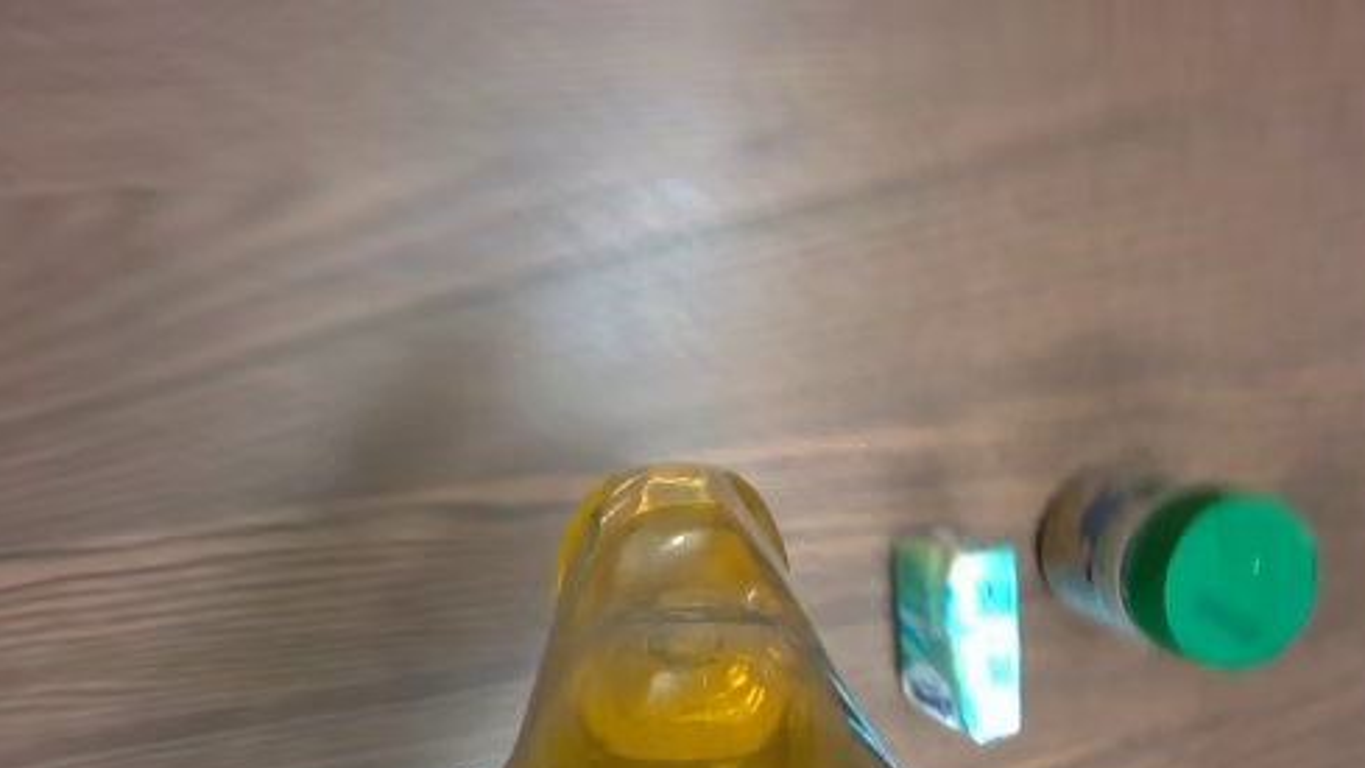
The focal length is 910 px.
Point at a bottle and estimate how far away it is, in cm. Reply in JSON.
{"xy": [1179, 559], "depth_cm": 32.4}
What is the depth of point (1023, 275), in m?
0.387
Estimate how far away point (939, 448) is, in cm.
39.1
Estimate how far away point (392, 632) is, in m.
0.358
